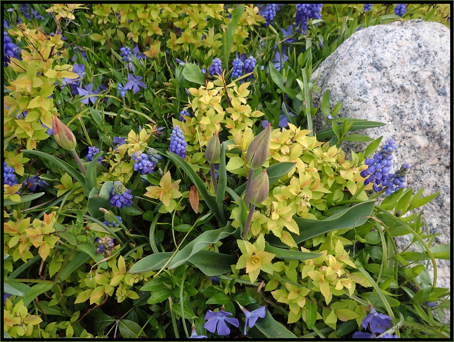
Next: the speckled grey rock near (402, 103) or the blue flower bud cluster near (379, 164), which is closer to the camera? blue flower bud cluster
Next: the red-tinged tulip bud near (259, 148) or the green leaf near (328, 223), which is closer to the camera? red-tinged tulip bud
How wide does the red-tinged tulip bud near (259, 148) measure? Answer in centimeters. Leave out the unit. 2.0
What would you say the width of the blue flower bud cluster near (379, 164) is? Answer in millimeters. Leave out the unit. 27
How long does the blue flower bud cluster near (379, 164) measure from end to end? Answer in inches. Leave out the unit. 2.2
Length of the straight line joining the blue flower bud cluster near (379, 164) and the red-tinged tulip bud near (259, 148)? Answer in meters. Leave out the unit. 0.146
